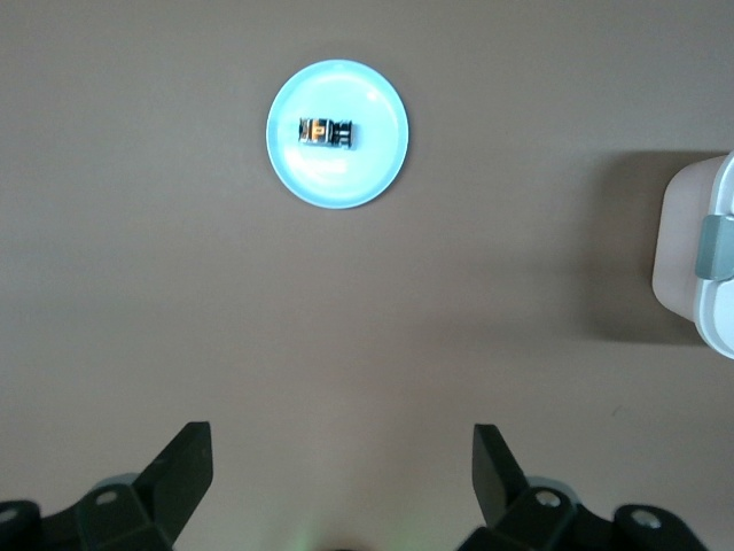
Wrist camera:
90 millimetres: is the blue plate seen at <337, 91> wider than that? Format: JSON
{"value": true}
